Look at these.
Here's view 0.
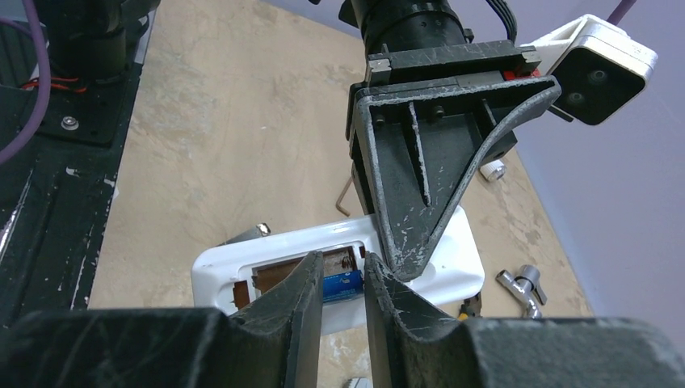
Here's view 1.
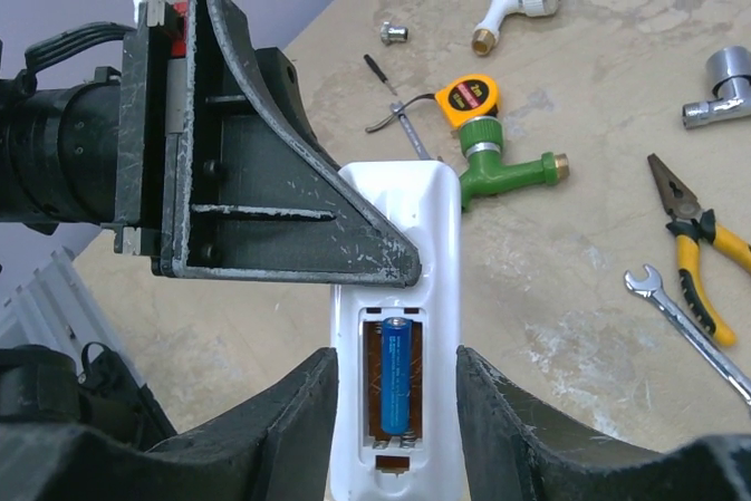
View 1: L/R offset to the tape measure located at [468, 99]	right 68 mm
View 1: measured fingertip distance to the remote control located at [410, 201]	58 mm
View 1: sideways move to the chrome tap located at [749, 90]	right 275 mm
